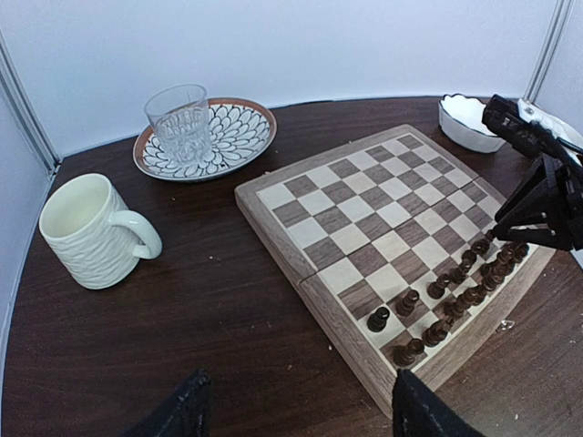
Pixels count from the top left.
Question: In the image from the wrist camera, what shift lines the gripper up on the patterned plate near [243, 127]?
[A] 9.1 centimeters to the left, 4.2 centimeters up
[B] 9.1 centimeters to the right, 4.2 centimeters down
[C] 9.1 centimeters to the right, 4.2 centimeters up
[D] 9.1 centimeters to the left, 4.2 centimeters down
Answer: A

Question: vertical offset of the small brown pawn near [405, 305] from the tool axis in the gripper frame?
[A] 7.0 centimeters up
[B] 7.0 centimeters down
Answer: B

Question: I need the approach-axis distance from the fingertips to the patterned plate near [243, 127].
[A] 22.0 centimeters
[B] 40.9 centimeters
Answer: B

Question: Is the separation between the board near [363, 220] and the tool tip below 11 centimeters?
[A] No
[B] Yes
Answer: A

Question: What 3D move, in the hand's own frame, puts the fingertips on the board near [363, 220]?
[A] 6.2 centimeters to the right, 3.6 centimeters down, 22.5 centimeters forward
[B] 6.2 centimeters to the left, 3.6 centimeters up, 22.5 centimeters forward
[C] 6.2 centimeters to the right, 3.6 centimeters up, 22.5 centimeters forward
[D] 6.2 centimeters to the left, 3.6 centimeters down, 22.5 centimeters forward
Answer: A

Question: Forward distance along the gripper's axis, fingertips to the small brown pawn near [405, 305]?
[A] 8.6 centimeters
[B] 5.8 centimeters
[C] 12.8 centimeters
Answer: C

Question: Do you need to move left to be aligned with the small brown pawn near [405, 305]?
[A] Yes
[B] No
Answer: B

